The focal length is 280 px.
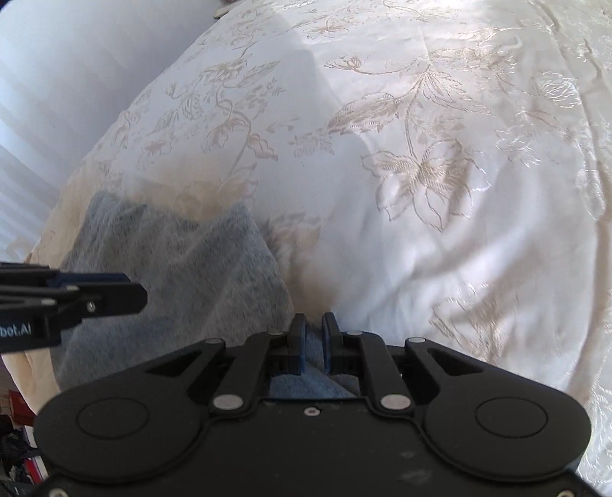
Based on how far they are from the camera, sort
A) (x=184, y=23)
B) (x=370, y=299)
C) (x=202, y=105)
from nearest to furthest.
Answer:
(x=370, y=299) < (x=202, y=105) < (x=184, y=23)

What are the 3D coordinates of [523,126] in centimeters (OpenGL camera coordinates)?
(15.4, 9.1, -15.2)

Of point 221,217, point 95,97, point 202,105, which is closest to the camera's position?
point 221,217

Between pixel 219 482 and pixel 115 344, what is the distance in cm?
20.3

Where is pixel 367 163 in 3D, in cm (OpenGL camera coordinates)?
(3.7, 6.0, -18.9)

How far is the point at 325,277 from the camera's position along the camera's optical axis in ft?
0.546

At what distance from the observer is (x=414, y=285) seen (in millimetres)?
145

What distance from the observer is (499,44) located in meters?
0.195

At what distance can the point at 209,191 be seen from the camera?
0.243 metres

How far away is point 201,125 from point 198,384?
13.08 inches

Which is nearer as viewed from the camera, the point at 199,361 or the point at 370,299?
the point at 199,361

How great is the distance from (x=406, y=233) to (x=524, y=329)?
0.087 m

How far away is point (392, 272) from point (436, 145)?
0.096m

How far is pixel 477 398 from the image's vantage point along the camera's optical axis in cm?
5.1

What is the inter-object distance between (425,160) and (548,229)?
0.303 feet

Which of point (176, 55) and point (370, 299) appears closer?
point (370, 299)

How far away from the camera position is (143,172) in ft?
1.063

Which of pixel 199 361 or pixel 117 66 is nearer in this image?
pixel 199 361

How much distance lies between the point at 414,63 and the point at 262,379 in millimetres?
286

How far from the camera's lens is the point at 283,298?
15.1 centimetres

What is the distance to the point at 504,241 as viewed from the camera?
13.3 cm

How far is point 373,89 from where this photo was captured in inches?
8.70

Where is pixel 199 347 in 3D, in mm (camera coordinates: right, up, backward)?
(-36, -31, -81)
